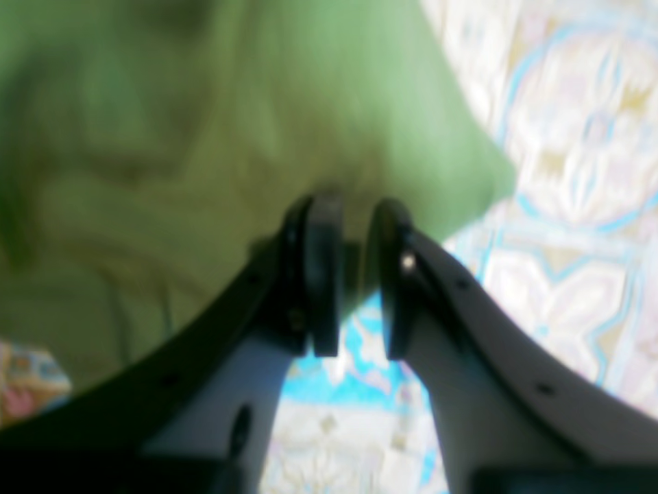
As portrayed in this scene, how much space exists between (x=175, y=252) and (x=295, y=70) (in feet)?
0.25

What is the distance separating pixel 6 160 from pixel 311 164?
101 millimetres

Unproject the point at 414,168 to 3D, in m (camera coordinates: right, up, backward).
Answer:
(0.031, 0.029, -0.135)

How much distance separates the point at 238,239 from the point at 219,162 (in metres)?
0.03

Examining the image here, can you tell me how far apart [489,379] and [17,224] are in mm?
154

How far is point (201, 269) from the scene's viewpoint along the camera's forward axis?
0.14 meters

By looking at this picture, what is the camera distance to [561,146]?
150mm

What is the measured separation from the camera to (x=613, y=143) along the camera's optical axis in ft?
0.49

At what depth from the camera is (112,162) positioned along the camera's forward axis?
13.2 cm

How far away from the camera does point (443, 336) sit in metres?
0.08

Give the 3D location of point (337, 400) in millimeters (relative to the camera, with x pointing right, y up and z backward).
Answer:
(4, -67, -164)

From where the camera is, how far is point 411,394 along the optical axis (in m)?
0.16

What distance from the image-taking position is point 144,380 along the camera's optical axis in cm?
5.9

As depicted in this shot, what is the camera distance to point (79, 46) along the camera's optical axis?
12.6 cm

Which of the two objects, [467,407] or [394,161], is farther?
[394,161]

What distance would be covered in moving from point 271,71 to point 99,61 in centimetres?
5.5

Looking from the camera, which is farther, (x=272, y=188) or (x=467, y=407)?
(x=272, y=188)

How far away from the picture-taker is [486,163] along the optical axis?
0.15 metres

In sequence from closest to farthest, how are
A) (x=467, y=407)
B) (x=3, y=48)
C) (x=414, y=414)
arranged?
(x=467, y=407) → (x=3, y=48) → (x=414, y=414)

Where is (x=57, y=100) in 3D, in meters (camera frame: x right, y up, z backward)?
(-0.089, 0.048, -0.128)

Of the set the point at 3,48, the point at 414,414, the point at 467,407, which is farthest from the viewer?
the point at 414,414

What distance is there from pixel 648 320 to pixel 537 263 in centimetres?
6.3
